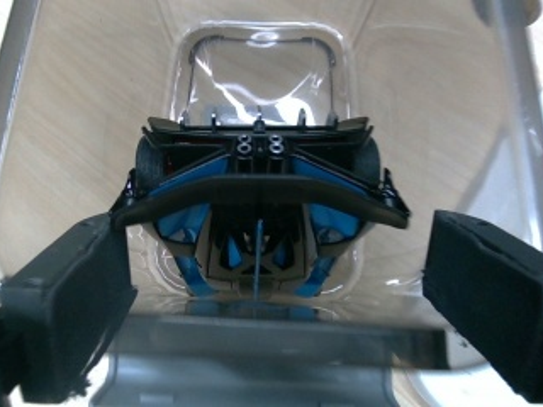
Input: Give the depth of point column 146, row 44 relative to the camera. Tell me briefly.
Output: Approximately 267 mm.
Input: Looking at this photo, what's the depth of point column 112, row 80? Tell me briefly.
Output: Roughly 258 mm.
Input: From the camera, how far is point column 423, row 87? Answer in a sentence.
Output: It's about 266 mm away.
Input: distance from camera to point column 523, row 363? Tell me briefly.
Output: Around 71 mm.
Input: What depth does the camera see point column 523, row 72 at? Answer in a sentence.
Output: It's about 272 mm away.
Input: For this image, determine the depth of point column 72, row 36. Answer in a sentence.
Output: It's 268 mm away.
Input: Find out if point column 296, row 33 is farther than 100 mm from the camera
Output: Yes
